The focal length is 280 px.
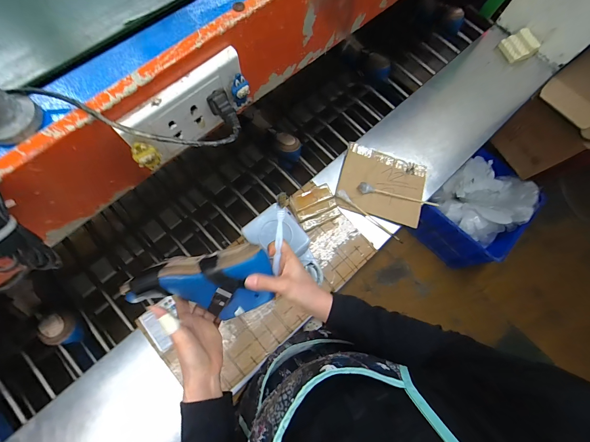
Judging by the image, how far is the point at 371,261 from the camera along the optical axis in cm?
149.6

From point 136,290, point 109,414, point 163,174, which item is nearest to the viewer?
point 136,290

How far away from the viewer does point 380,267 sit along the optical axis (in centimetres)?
148.7

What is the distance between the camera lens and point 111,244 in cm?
98.2

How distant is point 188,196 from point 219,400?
78.4 cm

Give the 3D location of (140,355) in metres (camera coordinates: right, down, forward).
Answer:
(-0.321, 0.279, 0.583)

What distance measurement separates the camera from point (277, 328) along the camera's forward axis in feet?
1.975

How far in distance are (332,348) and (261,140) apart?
1.736 feet

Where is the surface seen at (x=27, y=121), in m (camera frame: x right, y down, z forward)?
(-0.177, -0.066, 0.186)

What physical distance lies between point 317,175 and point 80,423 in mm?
718

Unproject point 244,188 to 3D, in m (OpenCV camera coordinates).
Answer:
(-0.192, -0.125, 1.070)

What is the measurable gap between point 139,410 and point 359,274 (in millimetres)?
1160

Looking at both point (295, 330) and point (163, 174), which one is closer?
point (295, 330)

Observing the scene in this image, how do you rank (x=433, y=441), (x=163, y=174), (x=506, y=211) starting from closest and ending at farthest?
(x=433, y=441), (x=163, y=174), (x=506, y=211)

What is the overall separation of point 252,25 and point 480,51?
1.032 metres

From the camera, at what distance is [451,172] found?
778 millimetres

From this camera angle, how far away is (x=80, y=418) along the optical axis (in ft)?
1.779

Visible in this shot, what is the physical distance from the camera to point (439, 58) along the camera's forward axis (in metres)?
0.901

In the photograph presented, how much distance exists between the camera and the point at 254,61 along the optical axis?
0.280 metres

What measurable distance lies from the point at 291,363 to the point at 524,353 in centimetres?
158.1

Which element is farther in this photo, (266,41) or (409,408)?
(266,41)

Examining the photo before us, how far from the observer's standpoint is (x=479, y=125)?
0.764 meters

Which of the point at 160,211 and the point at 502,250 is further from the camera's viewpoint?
the point at 502,250
